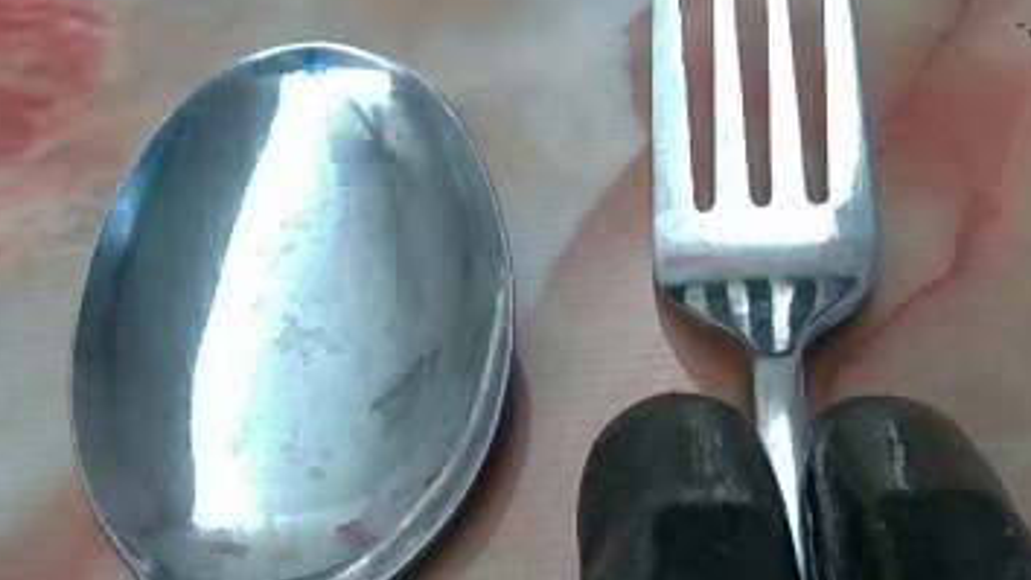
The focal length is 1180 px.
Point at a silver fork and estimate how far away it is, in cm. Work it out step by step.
Location: (781, 269)
Edge pixels: (653, 235), (877, 231)
Apparent span = sqrt((877 - 653)^2 + (235 - 231)^2) = 224 px
Physical span ≈ 2.4 cm
Distance = focal length * physical span / apparent span = 1180 * 2.4 / 224 = 12.6 cm
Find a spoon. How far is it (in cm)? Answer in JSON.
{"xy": [295, 307], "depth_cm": 10.9}
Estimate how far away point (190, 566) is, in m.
0.102
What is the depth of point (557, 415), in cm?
11.4
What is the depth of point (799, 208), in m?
0.124
